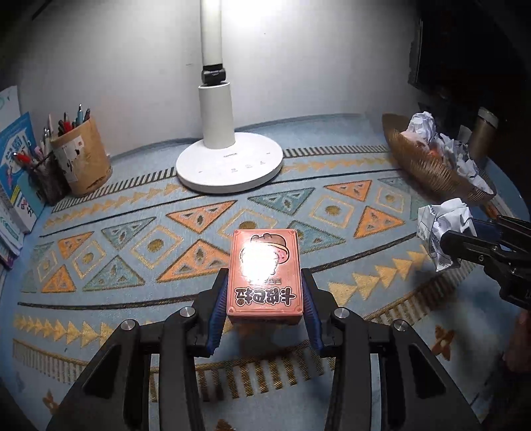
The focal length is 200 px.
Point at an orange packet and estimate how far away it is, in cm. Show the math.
Position in the image: (264, 267)
Edge pixels: (228, 276), (300, 276)
Size in the image = 300 - 228 = 72 px
True size ≈ 3.9 cm
Depth = focal length · true size / size in the image = 200 · 3.9 / 72 = 10.8 cm
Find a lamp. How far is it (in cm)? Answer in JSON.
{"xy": [225, 162], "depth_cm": 26.7}
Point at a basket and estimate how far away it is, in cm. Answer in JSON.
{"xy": [430, 172], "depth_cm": 20.3}
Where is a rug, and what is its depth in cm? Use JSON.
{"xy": [133, 249], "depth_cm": 18.8}
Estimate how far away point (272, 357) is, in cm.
12.4
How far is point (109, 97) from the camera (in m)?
0.234
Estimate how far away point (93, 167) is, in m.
0.244
